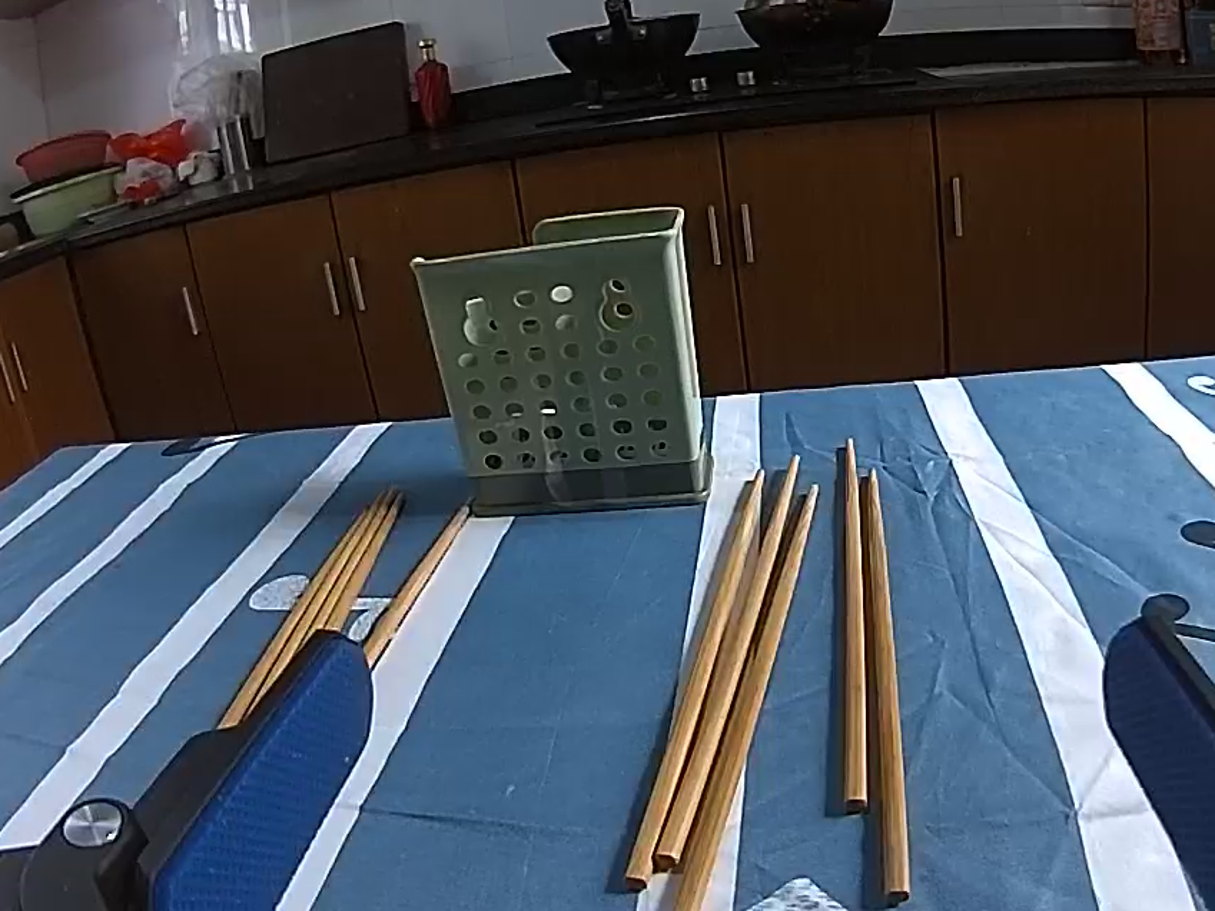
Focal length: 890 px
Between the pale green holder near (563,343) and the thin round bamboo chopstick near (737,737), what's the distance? 213 millimetres.
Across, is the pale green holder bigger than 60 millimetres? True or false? True.
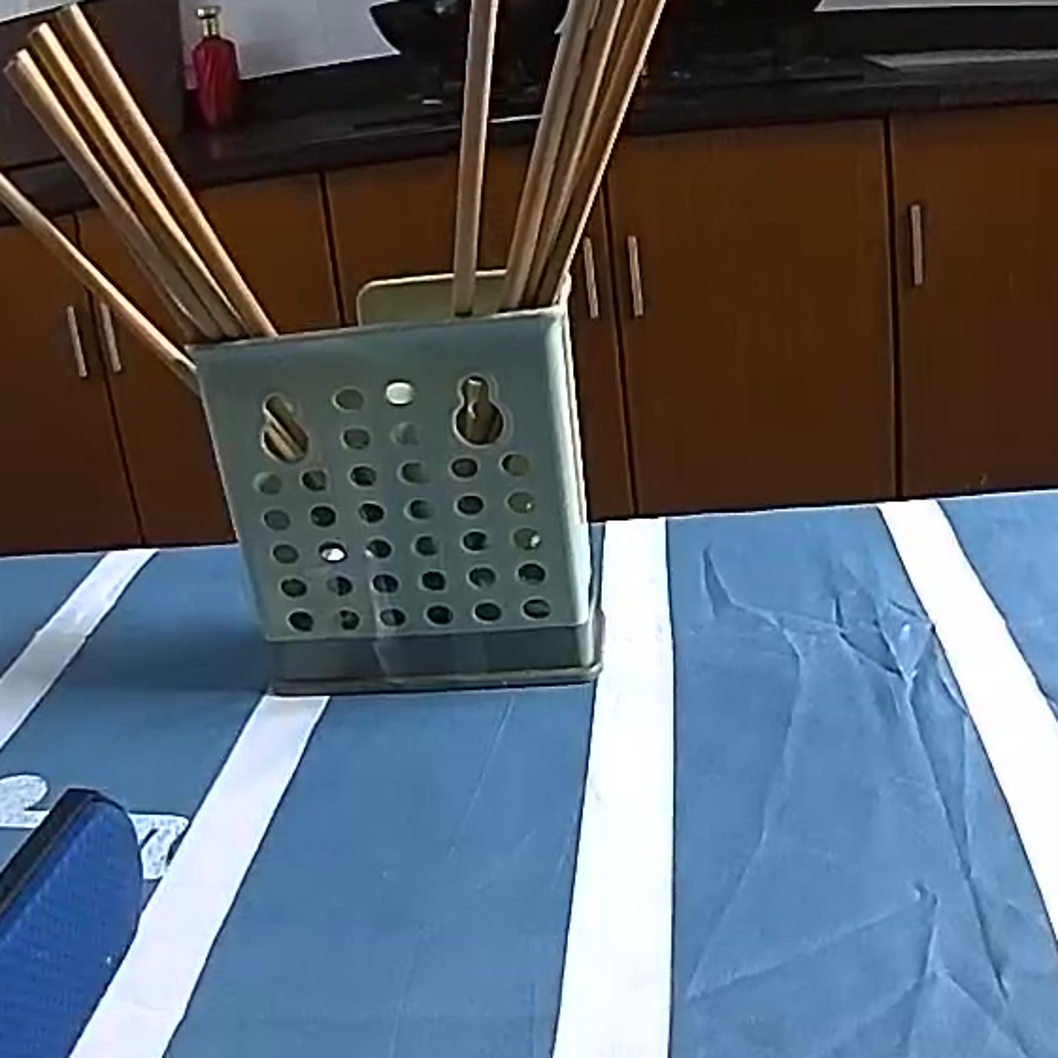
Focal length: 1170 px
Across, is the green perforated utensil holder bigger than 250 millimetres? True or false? False.
